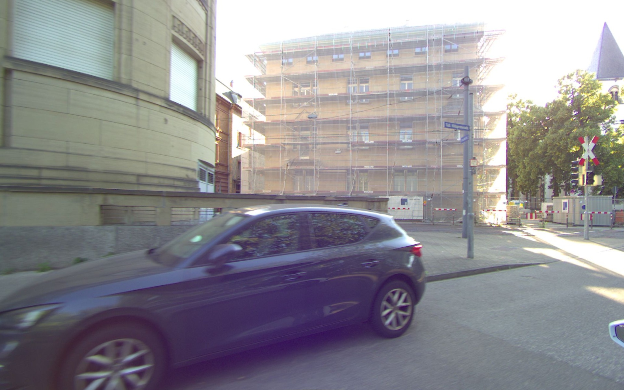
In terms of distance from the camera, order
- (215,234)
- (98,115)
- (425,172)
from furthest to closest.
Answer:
(425,172) → (98,115) → (215,234)

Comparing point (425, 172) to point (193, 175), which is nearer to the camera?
point (193, 175)

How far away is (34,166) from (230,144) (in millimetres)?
32326

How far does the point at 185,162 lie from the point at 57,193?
3377 millimetres

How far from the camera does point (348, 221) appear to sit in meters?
3.74

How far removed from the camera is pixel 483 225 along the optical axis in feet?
67.2

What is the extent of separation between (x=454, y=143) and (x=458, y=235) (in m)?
14.1

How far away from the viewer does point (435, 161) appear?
88.7 feet

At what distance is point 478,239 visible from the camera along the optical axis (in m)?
12.9

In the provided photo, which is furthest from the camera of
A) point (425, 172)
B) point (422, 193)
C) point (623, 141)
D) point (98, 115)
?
point (623, 141)

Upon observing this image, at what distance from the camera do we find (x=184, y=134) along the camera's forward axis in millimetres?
9060

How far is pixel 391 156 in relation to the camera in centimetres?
2776

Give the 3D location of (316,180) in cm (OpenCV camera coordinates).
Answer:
(13, -138, 2748)

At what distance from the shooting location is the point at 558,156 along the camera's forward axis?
35.8 metres

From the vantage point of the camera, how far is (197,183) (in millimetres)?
10018

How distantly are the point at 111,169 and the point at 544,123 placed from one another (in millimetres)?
47879

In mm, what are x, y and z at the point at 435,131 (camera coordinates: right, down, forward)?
(9688, -5018, 25490)

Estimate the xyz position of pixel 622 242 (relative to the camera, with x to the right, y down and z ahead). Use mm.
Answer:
(12149, 1699, 12608)

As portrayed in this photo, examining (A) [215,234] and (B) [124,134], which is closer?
(A) [215,234]

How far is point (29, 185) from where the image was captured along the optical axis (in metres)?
6.04

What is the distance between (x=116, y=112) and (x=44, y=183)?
6.72 feet

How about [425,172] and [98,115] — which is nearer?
[98,115]

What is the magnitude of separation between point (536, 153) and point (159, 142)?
47027mm
